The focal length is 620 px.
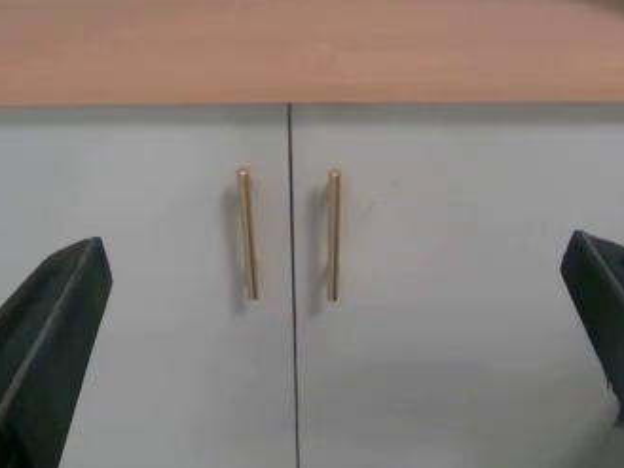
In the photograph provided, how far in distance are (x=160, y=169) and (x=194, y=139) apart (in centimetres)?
4.5

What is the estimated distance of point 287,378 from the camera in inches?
28.53

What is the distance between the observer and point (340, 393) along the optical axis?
0.741 meters

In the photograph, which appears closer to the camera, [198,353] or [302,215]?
[302,215]

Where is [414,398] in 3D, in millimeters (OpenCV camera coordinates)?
(122, 200, 748)

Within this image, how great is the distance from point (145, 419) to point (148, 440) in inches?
1.81

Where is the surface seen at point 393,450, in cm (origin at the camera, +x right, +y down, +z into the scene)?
(10.6, 28.6, 81.0)

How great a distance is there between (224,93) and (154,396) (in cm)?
40.9

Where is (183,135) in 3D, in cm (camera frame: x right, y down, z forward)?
(-11.1, -8.4, 53.8)

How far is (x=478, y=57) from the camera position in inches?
21.98

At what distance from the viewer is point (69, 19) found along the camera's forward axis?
2.188 ft

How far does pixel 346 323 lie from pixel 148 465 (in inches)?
14.89

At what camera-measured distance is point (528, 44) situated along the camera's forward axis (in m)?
0.590

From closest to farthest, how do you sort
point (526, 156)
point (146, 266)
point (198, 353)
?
point (526, 156), point (146, 266), point (198, 353)

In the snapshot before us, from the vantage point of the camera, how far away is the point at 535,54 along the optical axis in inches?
22.39

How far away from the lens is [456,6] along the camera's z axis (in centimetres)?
70.1

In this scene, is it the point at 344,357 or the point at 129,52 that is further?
the point at 344,357

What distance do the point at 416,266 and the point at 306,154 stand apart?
0.546 ft

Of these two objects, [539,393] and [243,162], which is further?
[539,393]

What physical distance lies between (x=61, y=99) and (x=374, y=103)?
254mm

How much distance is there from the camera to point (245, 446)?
31.72 inches

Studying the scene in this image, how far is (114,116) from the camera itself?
0.528m

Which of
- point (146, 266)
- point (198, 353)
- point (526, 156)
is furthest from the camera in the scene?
point (198, 353)
